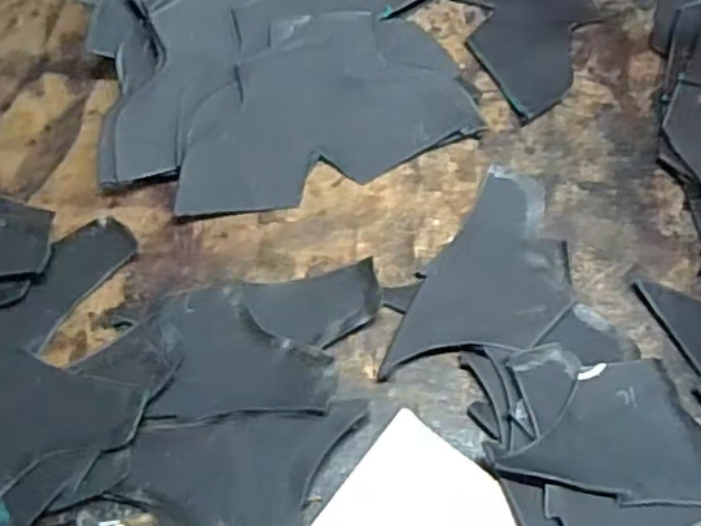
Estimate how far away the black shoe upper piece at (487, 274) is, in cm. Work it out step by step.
Endpoints: (514, 175), (381, 379)
Actual size ≈ 14.0 cm
Size in the image = √((514 - 381)² + (379 - 175)²) = 244 px
Focal length ≈ 750 px
Distance = focal length × actual size / size in the image = 750 × 14.0 / 244 = 43.0 cm
